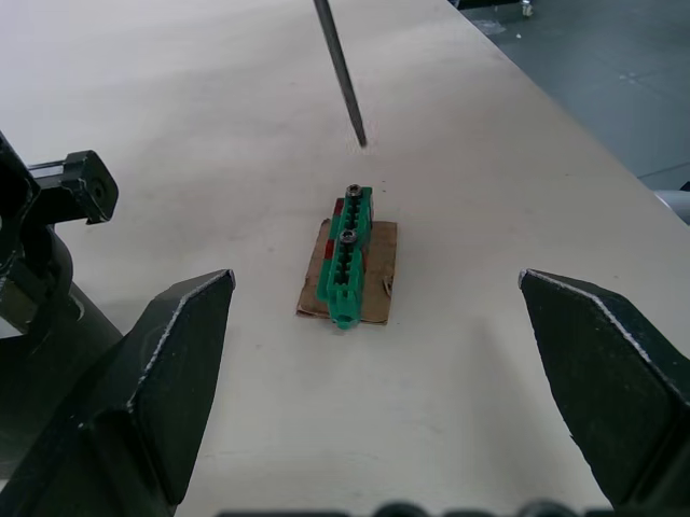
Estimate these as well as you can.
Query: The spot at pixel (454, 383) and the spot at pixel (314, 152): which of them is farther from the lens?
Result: the spot at pixel (314, 152)
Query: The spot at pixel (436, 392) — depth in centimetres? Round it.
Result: 11 cm
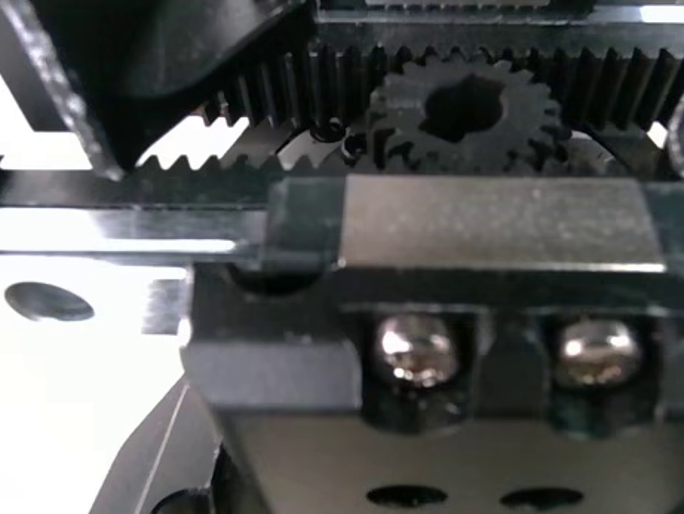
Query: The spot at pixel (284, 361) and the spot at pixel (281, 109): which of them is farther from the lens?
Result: the spot at pixel (281, 109)
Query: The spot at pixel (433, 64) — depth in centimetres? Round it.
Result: 8 cm
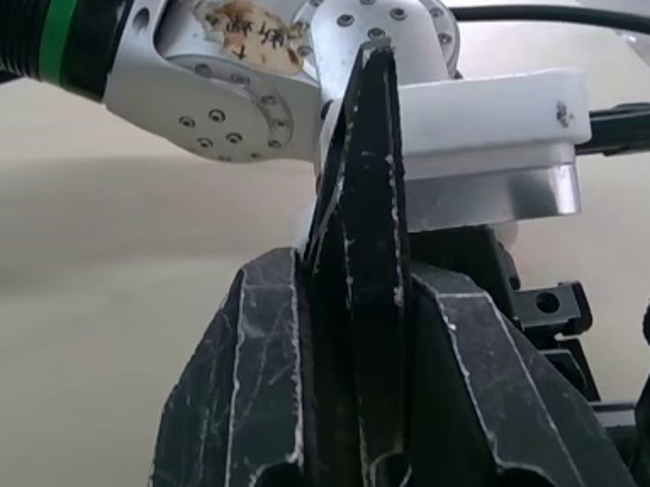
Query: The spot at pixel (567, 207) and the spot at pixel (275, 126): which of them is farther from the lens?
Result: the spot at pixel (275, 126)
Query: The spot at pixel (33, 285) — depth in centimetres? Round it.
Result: 23 cm
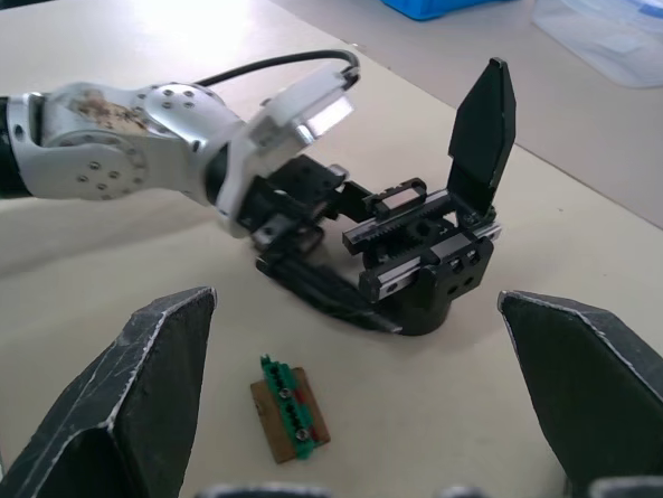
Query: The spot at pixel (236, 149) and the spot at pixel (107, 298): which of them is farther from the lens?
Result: the spot at pixel (107, 298)
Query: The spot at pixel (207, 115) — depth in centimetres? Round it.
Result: 24 cm
